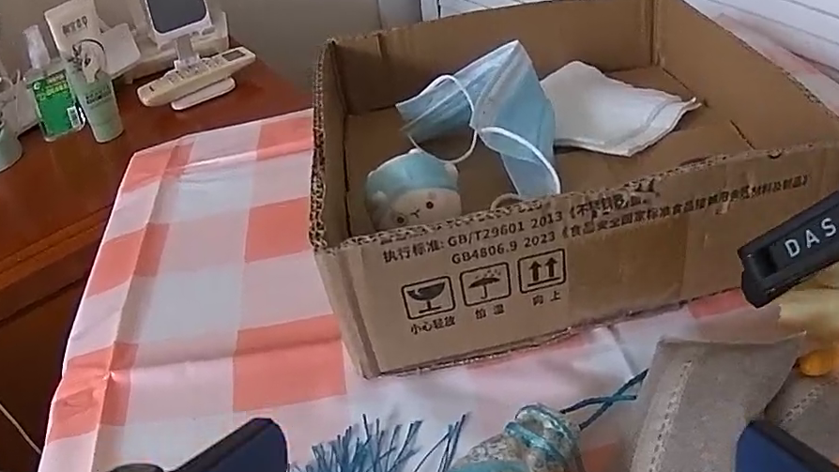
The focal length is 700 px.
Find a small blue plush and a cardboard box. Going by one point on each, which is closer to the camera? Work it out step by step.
Small blue plush: pixel (412, 187), depth: about 32.0 cm
Cardboard box: pixel (641, 234), depth: about 29.1 cm
Comparison: 29.1 < 32.0
Closer: cardboard box
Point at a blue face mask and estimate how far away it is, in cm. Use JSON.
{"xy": [495, 94], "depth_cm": 38.4}
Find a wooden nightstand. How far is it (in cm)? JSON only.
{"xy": [5, 251], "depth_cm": 50.0}
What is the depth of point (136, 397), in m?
0.30
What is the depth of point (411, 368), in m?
0.31
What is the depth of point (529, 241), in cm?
27.8
